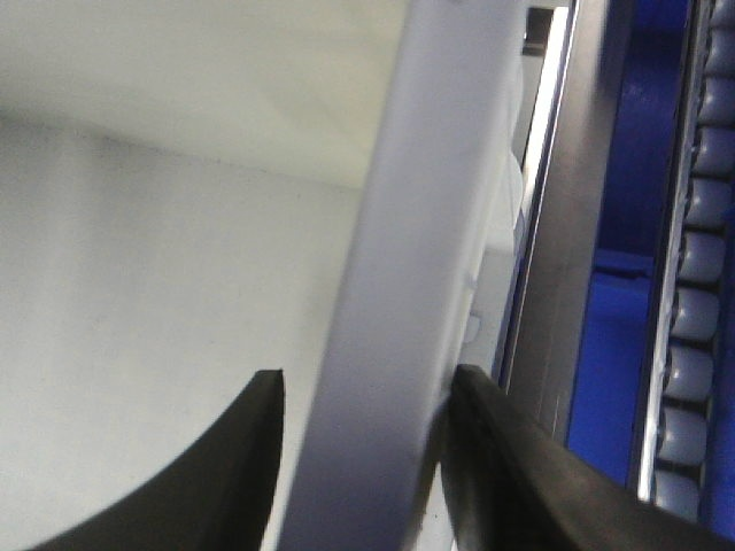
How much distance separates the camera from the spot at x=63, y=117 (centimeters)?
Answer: Its depth is about 31.2 cm.
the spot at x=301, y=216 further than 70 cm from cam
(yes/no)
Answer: no
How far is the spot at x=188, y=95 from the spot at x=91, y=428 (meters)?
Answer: Straight line: 0.209 m.
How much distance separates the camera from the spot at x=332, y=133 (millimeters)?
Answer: Close to 214 mm.
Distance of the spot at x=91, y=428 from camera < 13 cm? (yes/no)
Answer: no
